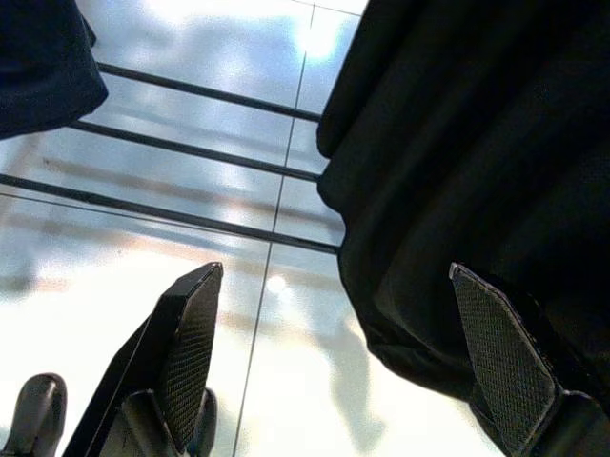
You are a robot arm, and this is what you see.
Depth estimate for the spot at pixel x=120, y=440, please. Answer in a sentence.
I'd say 6.4 centimetres.

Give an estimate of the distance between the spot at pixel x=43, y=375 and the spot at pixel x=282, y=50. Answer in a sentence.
I get 71.4 centimetres.

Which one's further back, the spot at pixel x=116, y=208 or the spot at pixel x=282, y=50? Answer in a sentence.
That would be the spot at pixel x=282, y=50.

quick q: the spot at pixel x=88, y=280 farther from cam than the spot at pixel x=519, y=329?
Yes

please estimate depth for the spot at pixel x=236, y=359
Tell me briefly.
63.0 centimetres from the camera.

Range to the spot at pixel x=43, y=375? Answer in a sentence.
I'd estimate 57.0 centimetres.

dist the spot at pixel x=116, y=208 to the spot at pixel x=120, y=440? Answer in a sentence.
It comes to 66.4 centimetres.

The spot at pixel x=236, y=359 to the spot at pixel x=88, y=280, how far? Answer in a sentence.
The distance is about 27.2 centimetres.

